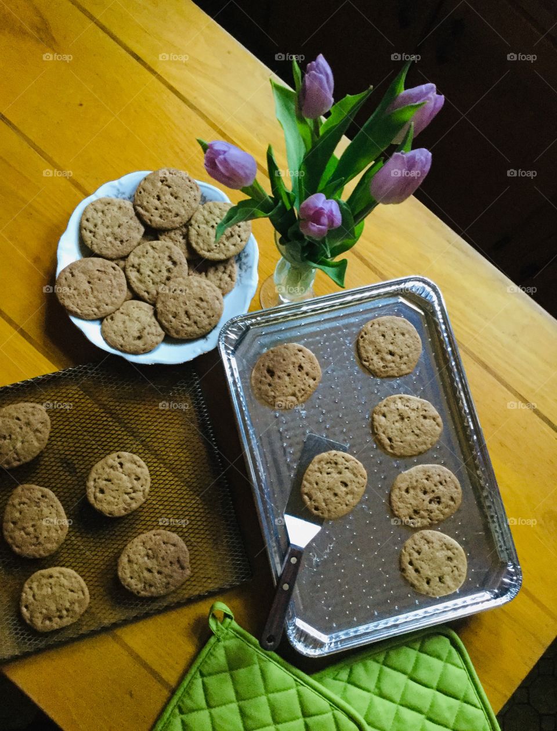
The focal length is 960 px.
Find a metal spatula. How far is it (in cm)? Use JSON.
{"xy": [297, 539], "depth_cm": 106.9}
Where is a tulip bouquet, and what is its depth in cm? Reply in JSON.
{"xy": [327, 171], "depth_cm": 95.6}
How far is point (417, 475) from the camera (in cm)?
111.0
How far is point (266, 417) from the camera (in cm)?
110.6
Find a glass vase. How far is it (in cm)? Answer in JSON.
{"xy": [288, 281], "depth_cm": 110.1}
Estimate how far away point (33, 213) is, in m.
1.148
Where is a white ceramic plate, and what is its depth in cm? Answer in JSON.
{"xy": [169, 344], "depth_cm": 111.1}
